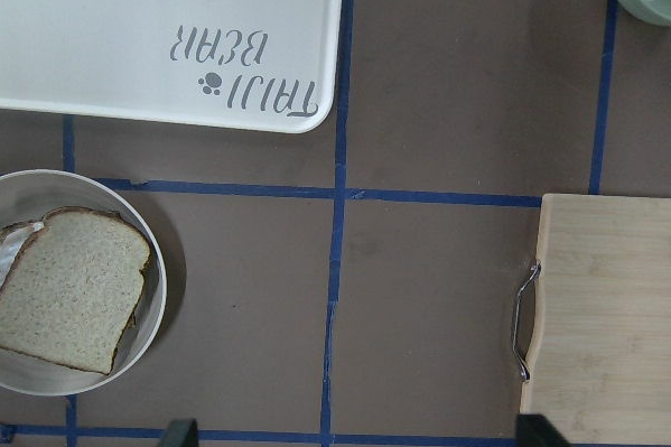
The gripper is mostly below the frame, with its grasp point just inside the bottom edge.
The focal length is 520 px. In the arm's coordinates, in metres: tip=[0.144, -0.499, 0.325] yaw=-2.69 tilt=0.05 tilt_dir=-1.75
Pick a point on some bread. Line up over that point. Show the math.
Bread: pixel (70, 294)
Going straight down, the gripper lands at: (318, 279)
Gap right in the image ~ -0.213 m
Gap up in the image ~ -0.001 m
Image right, in the arm's axes = (cos(yaw), sin(yaw)) = (cos(-2.69), sin(-2.69)) = (-0.900, -0.436)
Image up, in the arm's axes = (-sin(yaw), cos(yaw)) = (0.436, -0.900)
Move = gap right * image right + gap up * image up = -0.213 * (-0.900, -0.436) + (-0.001) * (0.436, -0.900) = (0.191, 0.094) m
Goal = tip + move = (0.144, -0.499) + (0.191, 0.094) = (0.335, -0.405) m
Length of the move = sqrt(0.191**2 + 0.094**2) = 0.213 m
Already lined up (within 0.02 m)? 0.213 >= 0.02, so no
